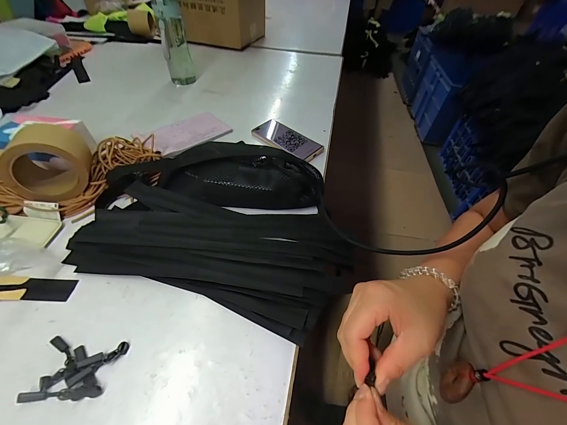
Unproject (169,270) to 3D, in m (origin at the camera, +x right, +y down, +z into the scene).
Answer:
(-0.159, 0.081, 0.353)

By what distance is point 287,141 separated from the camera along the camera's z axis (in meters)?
0.58

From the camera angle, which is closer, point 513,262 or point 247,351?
point 513,262

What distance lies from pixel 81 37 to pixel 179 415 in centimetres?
120.6

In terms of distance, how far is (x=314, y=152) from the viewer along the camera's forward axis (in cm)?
55.2

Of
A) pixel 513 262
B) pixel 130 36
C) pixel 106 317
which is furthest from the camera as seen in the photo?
pixel 130 36

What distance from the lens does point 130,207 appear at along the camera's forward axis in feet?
1.36

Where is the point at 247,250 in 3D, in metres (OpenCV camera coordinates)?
(-0.054, 0.058, 0.382)

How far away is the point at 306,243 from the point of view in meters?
0.41

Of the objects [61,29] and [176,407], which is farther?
[61,29]

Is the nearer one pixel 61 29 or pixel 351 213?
pixel 61 29

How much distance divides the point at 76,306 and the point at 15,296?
0.267 ft

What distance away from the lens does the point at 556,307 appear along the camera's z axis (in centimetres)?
17.4

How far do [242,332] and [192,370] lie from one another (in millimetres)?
67

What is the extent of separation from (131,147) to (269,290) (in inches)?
15.28

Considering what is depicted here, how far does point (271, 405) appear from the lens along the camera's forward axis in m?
0.27

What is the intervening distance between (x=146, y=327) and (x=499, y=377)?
1.164ft

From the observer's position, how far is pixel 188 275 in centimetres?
34.9

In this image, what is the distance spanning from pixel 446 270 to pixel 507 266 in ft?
0.25

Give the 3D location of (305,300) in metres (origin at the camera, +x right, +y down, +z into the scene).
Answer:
(0.029, 0.118, 0.341)

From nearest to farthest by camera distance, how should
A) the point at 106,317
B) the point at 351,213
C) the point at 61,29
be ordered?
the point at 106,317 < the point at 61,29 < the point at 351,213

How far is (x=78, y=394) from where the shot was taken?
26.8 centimetres

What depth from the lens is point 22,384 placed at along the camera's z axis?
27.1 cm
